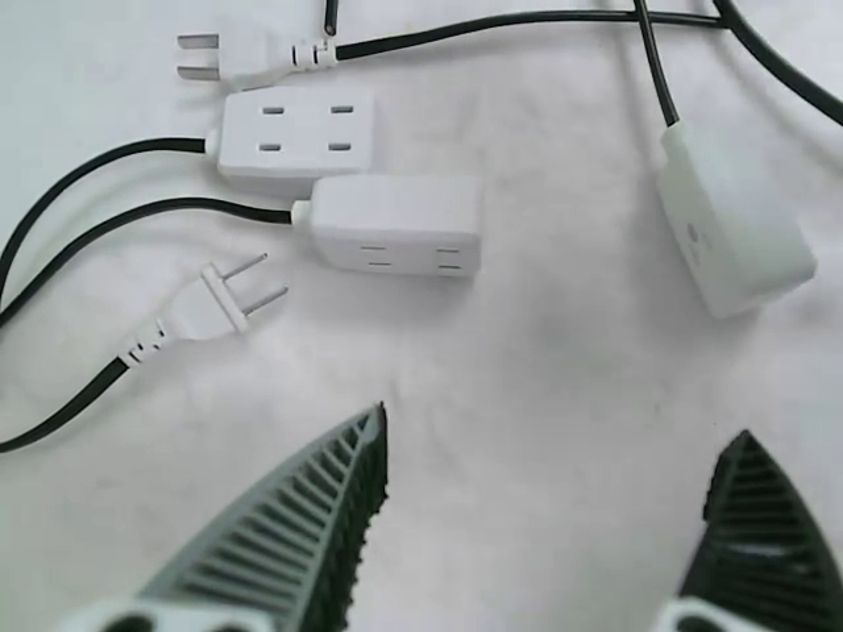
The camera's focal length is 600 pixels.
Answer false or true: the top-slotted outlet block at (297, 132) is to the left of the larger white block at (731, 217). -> true
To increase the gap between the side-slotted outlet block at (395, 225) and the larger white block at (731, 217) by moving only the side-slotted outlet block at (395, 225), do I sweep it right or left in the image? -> left
